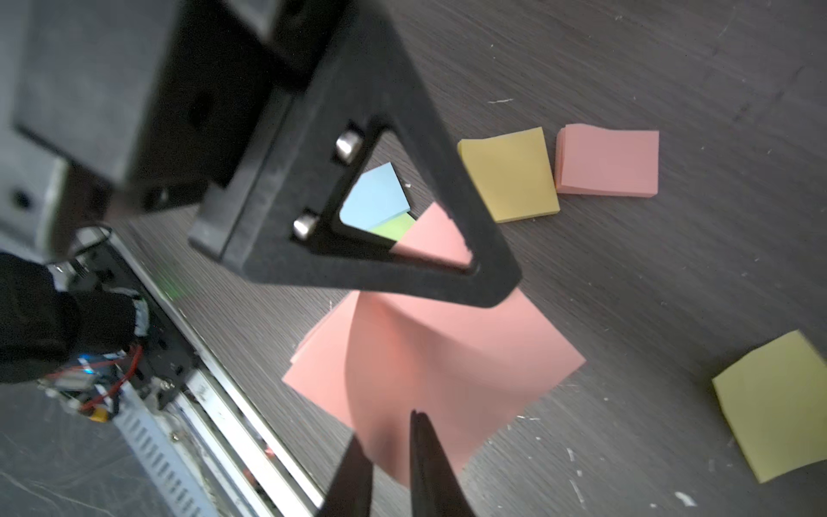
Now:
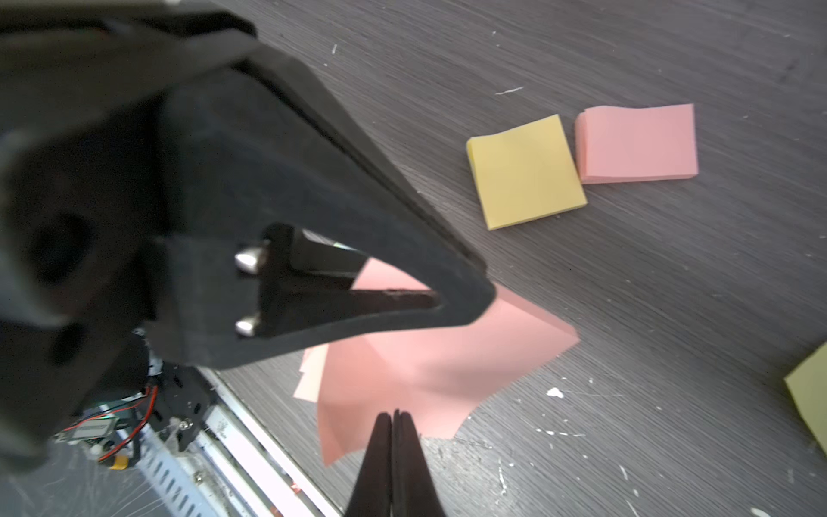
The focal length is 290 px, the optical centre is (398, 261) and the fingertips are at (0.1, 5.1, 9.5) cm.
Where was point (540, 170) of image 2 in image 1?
[521, 176]
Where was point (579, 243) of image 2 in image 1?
[550, 246]
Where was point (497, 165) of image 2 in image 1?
[484, 167]
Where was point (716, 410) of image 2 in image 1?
[654, 404]
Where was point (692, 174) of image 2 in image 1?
[653, 194]
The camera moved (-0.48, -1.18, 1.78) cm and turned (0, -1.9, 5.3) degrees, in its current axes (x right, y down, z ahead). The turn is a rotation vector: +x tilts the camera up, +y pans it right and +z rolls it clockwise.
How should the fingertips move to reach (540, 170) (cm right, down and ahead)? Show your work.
Same point in image 1: (521, 176)
Lens distortion: small
Corrected for the turn = (521, 176) rotated by (0, 1.9, -5.3) degrees = (524, 163)
Disparity in x = 524 − 540 = -16 px
Pixels from centre = 524 − 398 = 126 px
Depth = (focal length × move right − pixels from centre × move ahead) ÷ disparity = (290 × (-0.48) − 126 × 1.78) ÷ (-16) = (-139.2 − 224.28) ÷ (-16) = -363.48 ÷ (-16) = 22.7 cm
Right of the camera ≈ 11.2 cm
Down from the camera ≈ -6.6 cm
From the fingertips = (right, down, depth) − fingertips = (11.2, -6.6, 22.7) − (0.1, 5.1, 9.5) = (11.1, -11.7, 13.2) cm
Would the fingertips close on that exact spot? no
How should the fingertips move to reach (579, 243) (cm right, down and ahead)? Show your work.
Same point in image 1: (550, 246)
Lens distortion: small
Corrected for the turn = (550, 246) rotated by (0, 1.9, -5.3) degrees = (560, 231)
Disparity in x = 560 − 579 = -19 px
Pixels from centre = 560 − 398 = 162 px
Depth = (focal length × move right − pixels from centre × move ahead) ÷ disparity = (290 × (-0.48) − 162 × 1.78) ÷ (-19) = (-139.2 − 288.36) ÷ (-19) = -427.56 ÷ (-19) = 22.5 cm
Right of the camera ≈ 14.2 cm
Down from the camera ≈ -1.3 cm
From the fingertips = (right, down, depth) − fingertips = (14.2, -1.3, 22.5) − (0.1, 5.1, 9.5) = (14.1, -6.4, 13.0) cm
Would the fingertips close on that exact spot? no
